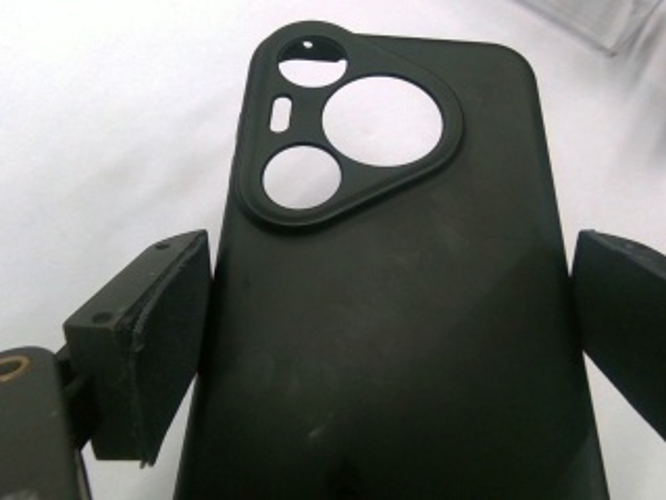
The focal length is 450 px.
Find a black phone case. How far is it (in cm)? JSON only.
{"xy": [394, 386], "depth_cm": 7.7}
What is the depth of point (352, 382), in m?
0.077
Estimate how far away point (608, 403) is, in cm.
17.5
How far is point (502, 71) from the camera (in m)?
0.107
